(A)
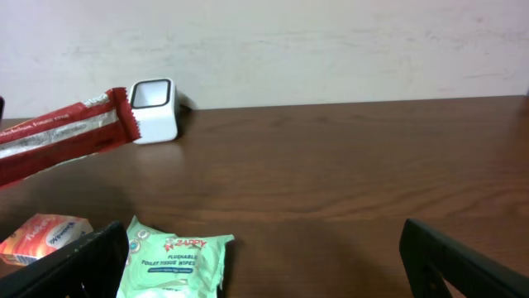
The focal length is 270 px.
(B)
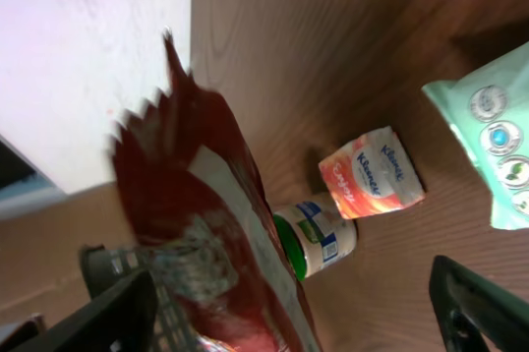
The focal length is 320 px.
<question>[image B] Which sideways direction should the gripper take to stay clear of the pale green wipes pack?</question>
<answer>Left</answer>
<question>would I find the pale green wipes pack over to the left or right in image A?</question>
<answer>Left</answer>
